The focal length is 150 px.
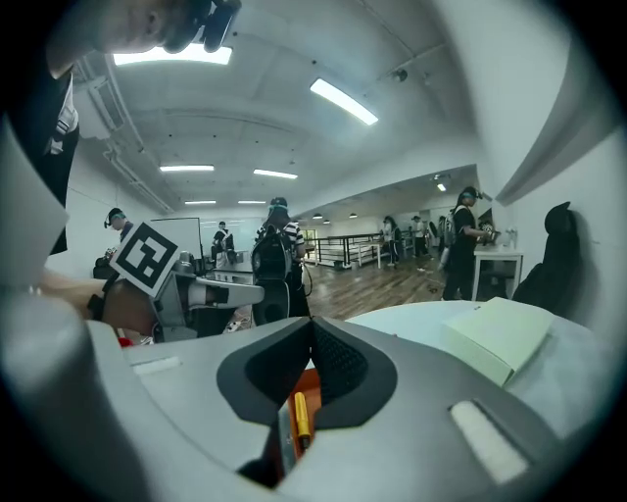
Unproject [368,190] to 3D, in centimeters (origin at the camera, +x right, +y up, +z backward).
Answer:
(132.2, 139.4, -339.6)

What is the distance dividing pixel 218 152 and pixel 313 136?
257.1cm

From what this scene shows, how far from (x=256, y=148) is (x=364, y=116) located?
2839 mm

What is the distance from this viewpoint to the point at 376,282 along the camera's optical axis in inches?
109.49

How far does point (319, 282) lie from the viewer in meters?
3.18

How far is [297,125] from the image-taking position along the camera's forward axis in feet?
8.20

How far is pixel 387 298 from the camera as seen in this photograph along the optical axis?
81.58 inches

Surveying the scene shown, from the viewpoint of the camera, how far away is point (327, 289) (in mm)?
2756

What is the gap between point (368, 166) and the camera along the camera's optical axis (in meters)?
3.26

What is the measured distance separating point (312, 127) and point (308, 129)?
10.4cm

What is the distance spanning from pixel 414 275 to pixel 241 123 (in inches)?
191.77

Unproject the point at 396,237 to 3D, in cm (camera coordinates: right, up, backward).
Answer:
(219.6, 26.2, -371.3)

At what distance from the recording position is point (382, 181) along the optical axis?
120.28 inches

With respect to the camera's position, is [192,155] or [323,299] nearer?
[323,299]

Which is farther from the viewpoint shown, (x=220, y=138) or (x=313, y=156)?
(x=313, y=156)

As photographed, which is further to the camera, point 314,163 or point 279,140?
point 314,163

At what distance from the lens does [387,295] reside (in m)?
2.16
